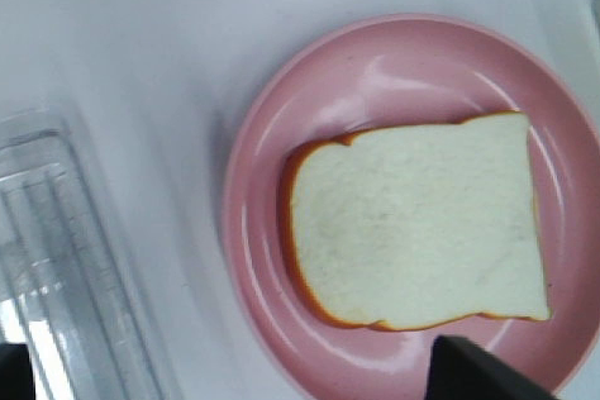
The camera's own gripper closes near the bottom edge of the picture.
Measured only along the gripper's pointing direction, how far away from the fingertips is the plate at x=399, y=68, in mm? Something like 232mm.
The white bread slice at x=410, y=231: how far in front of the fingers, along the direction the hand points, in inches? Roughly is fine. Something like 7in.
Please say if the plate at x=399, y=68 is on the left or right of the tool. Right!
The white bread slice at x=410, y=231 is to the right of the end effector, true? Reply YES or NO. YES.
